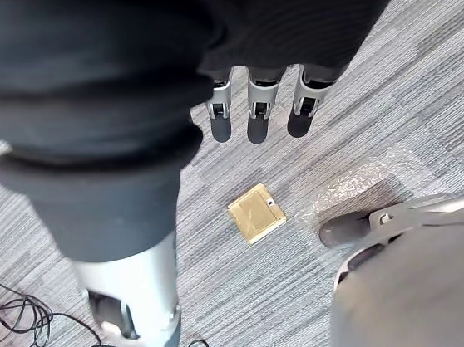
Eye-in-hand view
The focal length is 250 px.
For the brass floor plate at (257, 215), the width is 11 centimeters.
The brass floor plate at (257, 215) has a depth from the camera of 61 centimeters.
